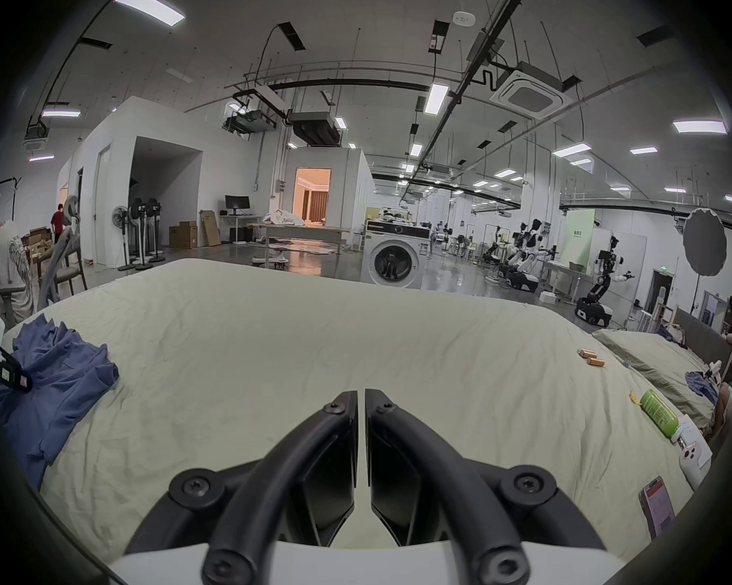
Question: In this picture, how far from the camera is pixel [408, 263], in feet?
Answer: About 7.0 feet.

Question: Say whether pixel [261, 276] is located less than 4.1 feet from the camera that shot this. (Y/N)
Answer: Y.

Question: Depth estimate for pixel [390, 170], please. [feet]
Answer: About 26.6 feet.

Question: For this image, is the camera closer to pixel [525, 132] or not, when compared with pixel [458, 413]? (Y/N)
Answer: N.

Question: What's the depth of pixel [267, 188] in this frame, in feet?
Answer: About 18.9 feet.

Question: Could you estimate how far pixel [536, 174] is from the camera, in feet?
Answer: About 16.3 feet.

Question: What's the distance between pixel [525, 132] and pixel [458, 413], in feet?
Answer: About 23.8 feet.

